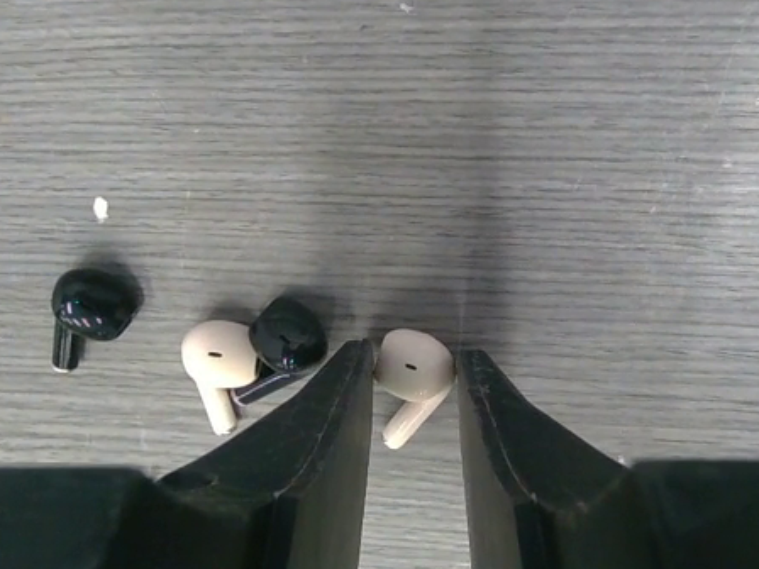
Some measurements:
**Question:** In the frame, are the gripper jaws left or right of the black earbud at (95, 303)?
[1] left
[2] right
**Answer:** 2

**Question:** To bring the black earbud at (95, 303) to the cream-white earbud at (415, 366), should the robot move it toward the left or the right side of the image?
[1] right
[2] left
**Answer:** 1

